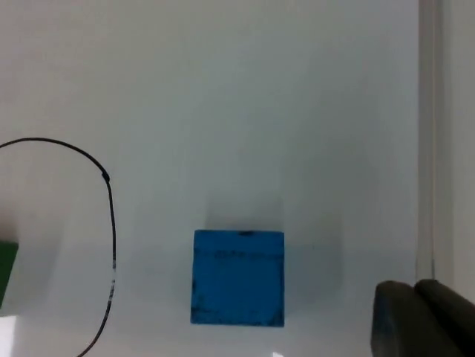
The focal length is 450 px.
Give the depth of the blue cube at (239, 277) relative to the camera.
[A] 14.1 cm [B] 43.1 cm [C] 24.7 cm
C
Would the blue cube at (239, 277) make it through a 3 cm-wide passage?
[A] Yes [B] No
B
